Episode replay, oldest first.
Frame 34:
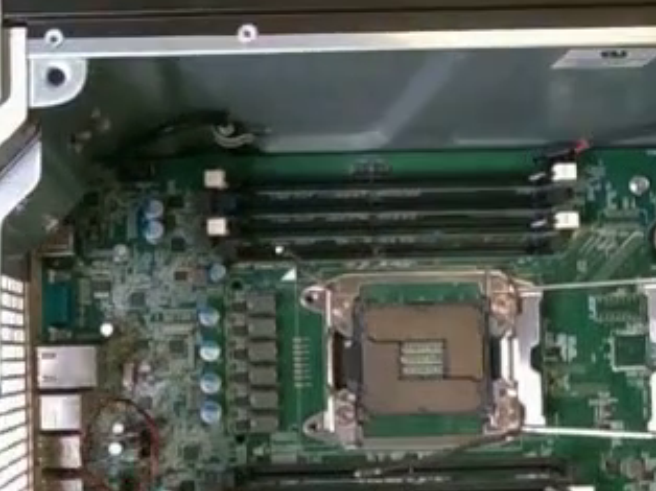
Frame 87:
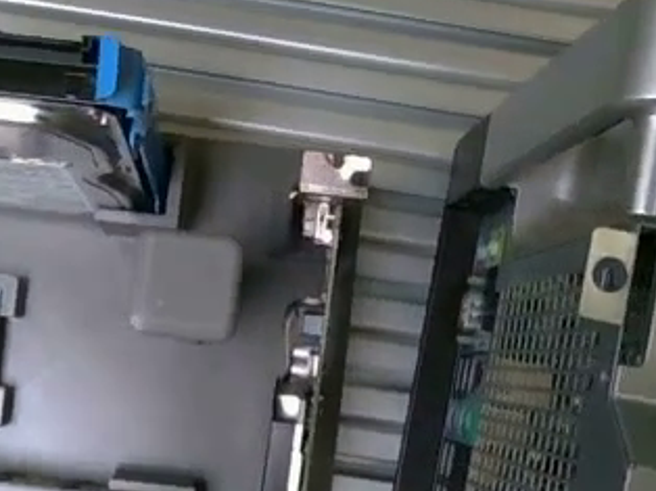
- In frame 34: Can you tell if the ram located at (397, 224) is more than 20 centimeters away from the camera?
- Yes.
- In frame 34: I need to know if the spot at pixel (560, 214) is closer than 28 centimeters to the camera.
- No.
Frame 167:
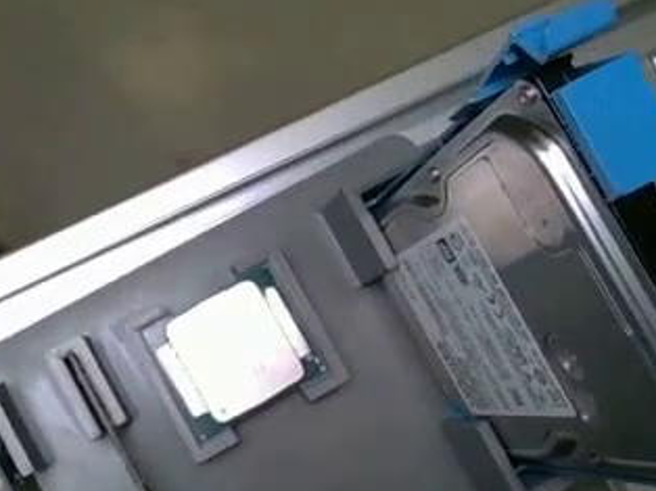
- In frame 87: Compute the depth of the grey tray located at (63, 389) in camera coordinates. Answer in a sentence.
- In camera coordinates, the grey tray located at (63, 389) has a depth of 34 centimeters.
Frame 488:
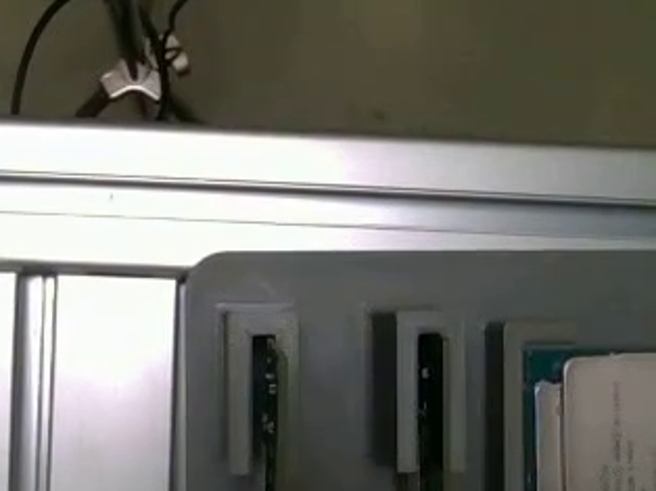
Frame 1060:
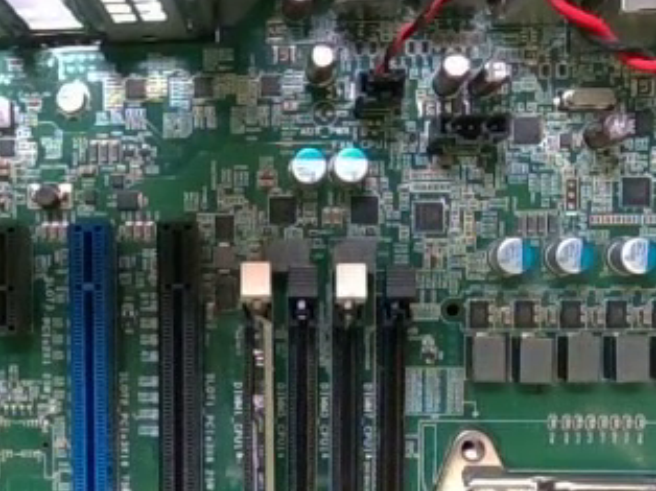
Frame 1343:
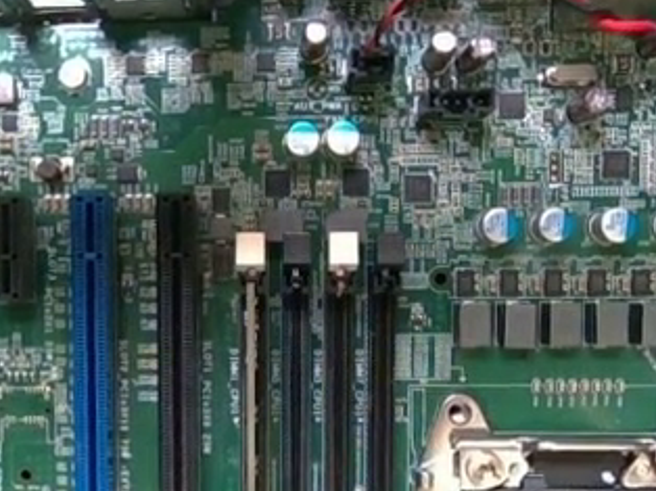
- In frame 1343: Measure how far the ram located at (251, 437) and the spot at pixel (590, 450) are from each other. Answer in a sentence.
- The spot at pixel (590, 450) lies at a distance from the ram located at (251, 437) of about 8 centimeters.
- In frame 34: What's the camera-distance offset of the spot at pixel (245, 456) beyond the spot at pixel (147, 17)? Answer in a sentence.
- Measured from the camera, the spot at pixel (245, 456) sits behind the spot at pixel (147, 17) by 13 centimeters.
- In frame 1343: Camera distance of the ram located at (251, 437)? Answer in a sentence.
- The estimated depth of the ram located at (251, 437) from the camera is 20 centimeters.
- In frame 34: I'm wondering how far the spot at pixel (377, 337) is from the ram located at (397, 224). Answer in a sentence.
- A string stretched from the ram located at (397, 224) to the spot at pixel (377, 337) would measure 5 centimeters.
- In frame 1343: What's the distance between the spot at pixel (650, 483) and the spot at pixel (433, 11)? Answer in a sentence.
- Measured point to point, the spot at pixel (650, 483) and the spot at pixel (433, 11) are 12 centimeters apart.
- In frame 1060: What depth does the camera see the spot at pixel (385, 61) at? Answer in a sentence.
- Seen from the camera, the spot at pixel (385, 61) lies at a depth of 17 centimeters.
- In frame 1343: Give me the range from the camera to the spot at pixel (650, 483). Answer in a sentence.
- The distance between the camera and the spot at pixel (650, 483) comes out to 20 centimeters.
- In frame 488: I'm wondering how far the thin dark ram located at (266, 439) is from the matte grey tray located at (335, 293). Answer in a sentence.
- The straight-line distance between the matte grey tray located at (335, 293) and the thin dark ram located at (266, 439) is 4 centimeters.
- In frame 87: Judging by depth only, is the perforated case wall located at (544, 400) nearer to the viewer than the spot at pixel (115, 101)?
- No.
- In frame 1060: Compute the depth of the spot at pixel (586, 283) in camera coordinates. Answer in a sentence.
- The distance between the lens and the spot at pixel (586, 283) is 20 centimeters.
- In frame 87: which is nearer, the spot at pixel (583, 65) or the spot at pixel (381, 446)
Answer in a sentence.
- Comparing the spot at pixel (583, 65) with the spot at pixel (381, 446), the nearer to the camera is the spot at pixel (583, 65).
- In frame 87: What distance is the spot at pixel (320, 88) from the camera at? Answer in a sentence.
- Looking through the camera, the spot at pixel (320, 88) is about 38 centimeters away.
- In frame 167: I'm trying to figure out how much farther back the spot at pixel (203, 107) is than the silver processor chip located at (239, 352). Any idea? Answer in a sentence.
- The depth offset of the spot at pixel (203, 107) relative to the silver processor chip located at (239, 352) is 94 centimeters.
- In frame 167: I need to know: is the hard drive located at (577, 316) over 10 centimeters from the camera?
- Yes.
